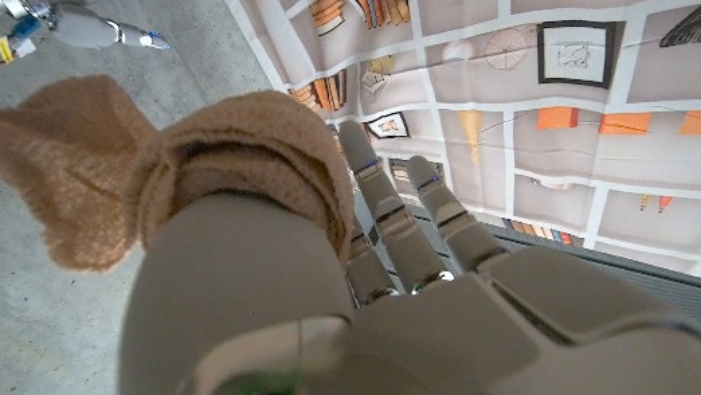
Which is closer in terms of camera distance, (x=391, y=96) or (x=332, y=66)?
(x=391, y=96)

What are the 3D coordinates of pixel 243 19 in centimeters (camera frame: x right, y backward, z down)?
(-30.3, -86.9, -45.8)

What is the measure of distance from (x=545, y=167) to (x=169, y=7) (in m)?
0.96

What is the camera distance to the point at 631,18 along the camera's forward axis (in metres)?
0.45

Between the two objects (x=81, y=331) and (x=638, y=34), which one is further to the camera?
(x=81, y=331)

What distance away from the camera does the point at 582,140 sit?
590 mm

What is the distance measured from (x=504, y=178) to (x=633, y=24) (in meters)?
0.34

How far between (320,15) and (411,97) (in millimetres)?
276

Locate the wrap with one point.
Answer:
(184, 173)

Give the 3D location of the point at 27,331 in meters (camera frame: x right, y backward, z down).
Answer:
(-0.721, -0.621, 0.274)

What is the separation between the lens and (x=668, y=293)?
49.68 inches

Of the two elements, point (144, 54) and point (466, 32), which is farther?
point (144, 54)

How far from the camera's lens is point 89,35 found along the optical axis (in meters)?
0.38

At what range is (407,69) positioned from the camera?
66.6 centimetres

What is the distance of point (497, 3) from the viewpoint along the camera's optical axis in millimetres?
530

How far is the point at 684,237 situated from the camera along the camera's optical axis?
23.46 inches

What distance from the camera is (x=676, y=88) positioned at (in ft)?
1.55
